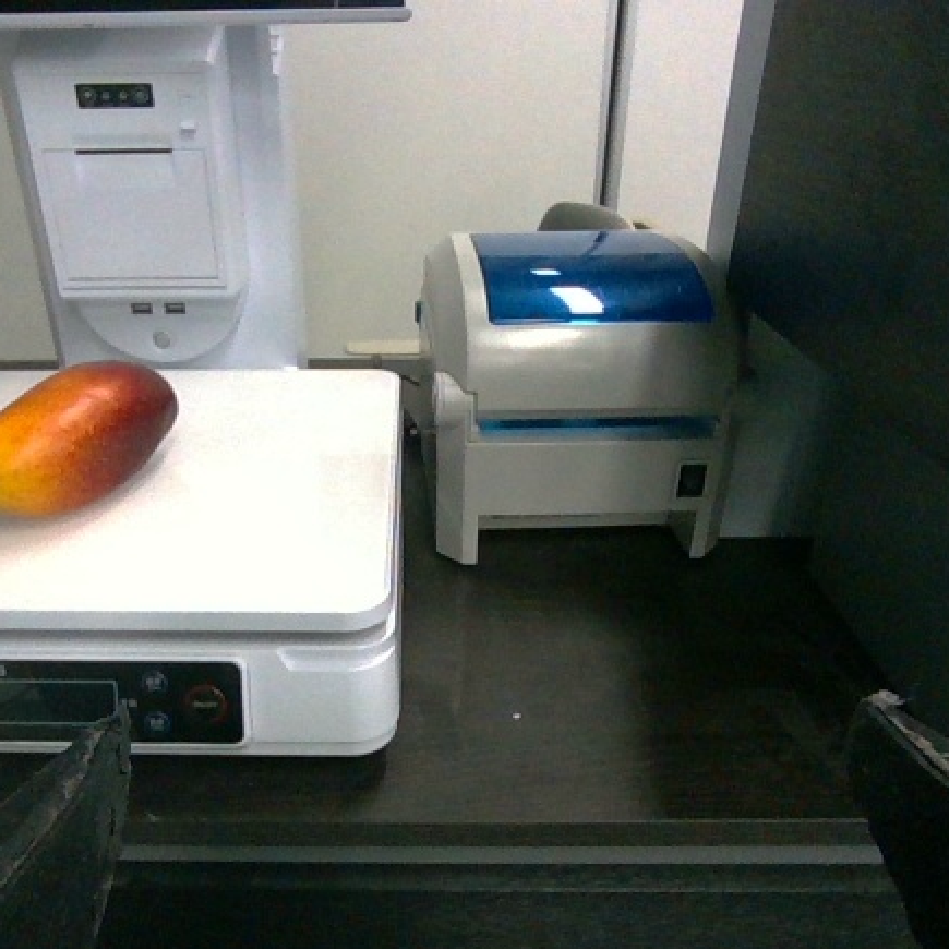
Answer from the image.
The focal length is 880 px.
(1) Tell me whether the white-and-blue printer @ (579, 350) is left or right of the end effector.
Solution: right
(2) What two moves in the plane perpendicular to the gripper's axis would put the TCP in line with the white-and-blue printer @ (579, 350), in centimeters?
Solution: 8.6 cm to the right and 7.9 cm down
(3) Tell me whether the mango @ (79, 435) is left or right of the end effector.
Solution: left
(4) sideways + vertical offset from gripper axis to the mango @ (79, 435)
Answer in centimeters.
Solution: 15.5 cm to the left and 8.6 cm down
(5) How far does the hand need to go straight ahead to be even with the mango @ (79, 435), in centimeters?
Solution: 28.8 cm
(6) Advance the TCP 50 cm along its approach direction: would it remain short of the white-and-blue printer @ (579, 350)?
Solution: no
